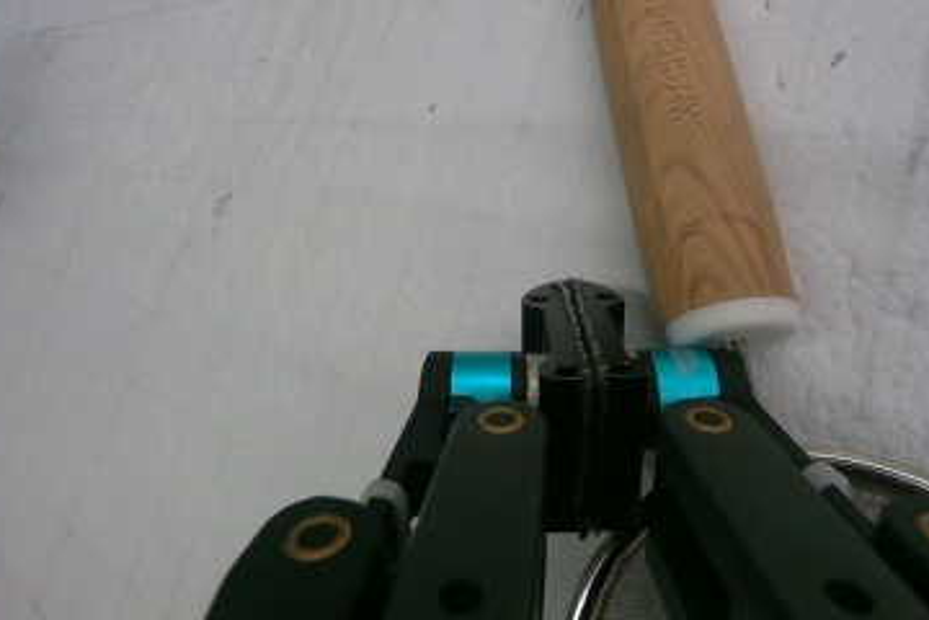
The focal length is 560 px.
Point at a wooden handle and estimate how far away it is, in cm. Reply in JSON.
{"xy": [695, 166], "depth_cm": 9.0}
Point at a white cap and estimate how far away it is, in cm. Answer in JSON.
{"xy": [736, 319], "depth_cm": 8.3}
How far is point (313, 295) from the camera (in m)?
0.151
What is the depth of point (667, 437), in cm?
6.7
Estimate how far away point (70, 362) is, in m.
0.202
